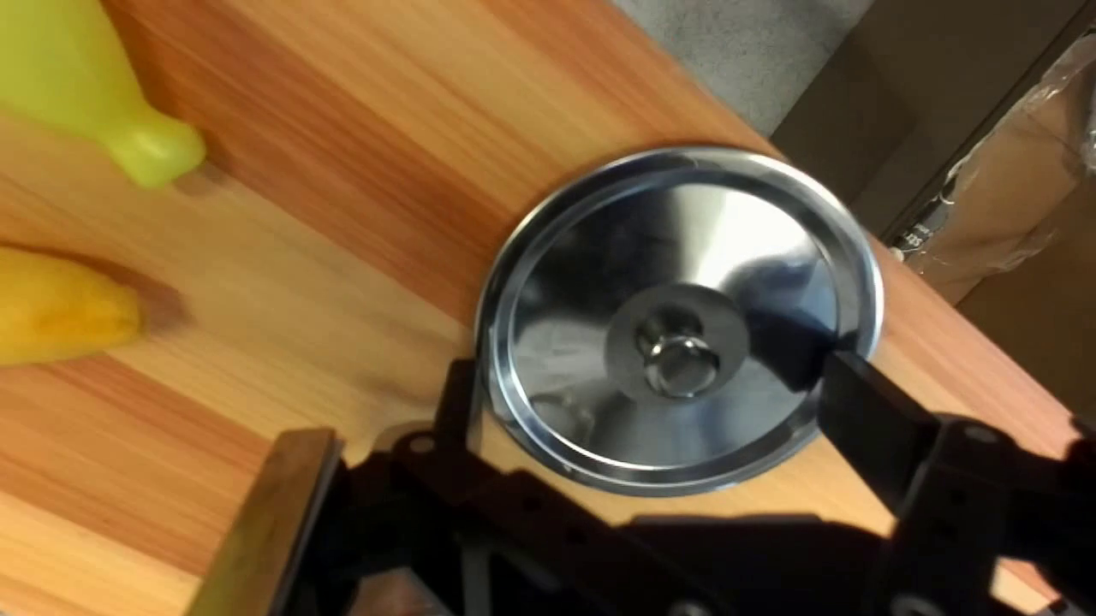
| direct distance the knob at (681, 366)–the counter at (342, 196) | 9 cm. |
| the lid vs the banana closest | The banana. |
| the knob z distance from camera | 16 cm. |
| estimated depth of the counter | 14 cm. |
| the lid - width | 10 cm. |
